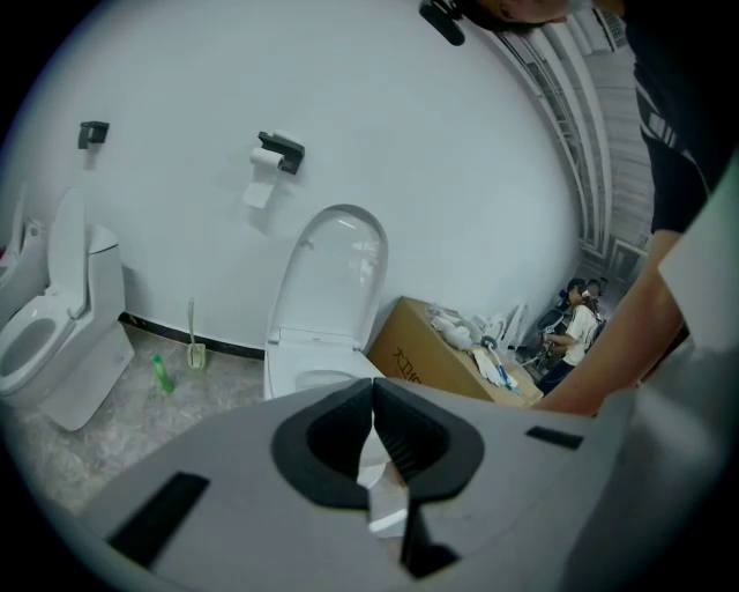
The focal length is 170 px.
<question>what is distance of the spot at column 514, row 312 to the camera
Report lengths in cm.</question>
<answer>162.7 centimeters</answer>
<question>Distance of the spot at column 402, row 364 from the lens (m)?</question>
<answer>0.838 meters</answer>
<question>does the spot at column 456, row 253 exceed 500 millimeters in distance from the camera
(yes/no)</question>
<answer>yes</answer>
